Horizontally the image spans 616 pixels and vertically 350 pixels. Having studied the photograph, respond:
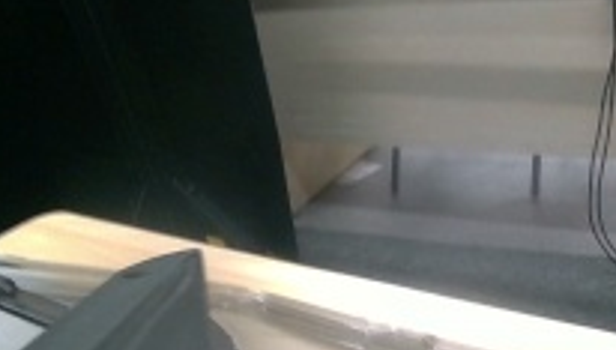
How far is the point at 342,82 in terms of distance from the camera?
5.245 ft

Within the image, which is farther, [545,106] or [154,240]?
[545,106]

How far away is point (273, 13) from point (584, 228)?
3.025ft

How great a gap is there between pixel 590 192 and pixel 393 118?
55.7 cm

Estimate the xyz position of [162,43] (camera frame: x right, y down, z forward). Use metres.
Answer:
(-0.276, -0.256, 1.388)

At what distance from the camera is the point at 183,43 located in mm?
1351

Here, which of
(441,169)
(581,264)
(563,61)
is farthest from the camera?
(441,169)

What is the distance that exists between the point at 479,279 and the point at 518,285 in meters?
0.10

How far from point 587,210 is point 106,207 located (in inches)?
45.62

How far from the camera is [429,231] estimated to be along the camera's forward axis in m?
1.70

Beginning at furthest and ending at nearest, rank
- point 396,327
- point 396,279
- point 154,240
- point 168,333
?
point 396,279 → point 154,240 → point 396,327 → point 168,333

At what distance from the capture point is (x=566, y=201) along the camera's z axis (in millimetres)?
1646

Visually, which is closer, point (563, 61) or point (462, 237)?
point (563, 61)

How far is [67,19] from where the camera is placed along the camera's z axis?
1465 mm

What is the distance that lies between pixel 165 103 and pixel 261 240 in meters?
0.35

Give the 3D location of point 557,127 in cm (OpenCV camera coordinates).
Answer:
(52.5, -10.3, 131.8)

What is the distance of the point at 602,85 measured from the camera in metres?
1.21

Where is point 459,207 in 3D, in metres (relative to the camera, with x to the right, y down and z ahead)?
(0.422, 0.091, 1.775)

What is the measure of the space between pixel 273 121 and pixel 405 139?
1.294ft

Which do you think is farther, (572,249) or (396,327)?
(572,249)

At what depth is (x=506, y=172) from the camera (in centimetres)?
188.2

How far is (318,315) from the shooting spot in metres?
0.36

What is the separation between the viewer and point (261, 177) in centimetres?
140.4
